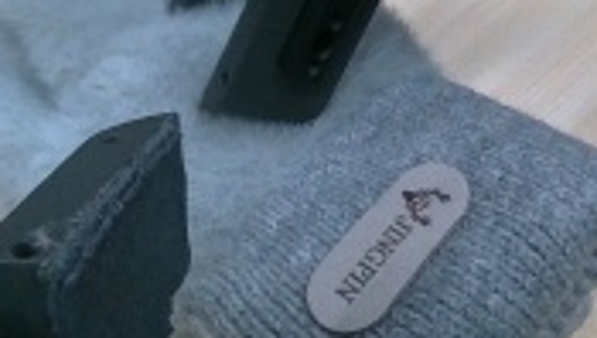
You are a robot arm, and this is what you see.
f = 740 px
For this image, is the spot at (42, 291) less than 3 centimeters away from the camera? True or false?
False
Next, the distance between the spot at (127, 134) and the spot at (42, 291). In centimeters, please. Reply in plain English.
The real-world distance between the spot at (127, 134) and the spot at (42, 291) is approximately 2.9 centimeters.
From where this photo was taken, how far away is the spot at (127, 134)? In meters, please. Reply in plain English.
Along the camera's viewing axis, the spot at (127, 134) is 0.094 meters out.
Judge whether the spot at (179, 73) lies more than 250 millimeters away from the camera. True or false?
False
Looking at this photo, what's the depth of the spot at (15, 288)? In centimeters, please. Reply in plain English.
In camera coordinates, the spot at (15, 288) has a depth of 6.9 centimeters.
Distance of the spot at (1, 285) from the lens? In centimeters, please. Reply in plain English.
From the viewpoint of this photo, the spot at (1, 285) is 6.9 centimeters away.
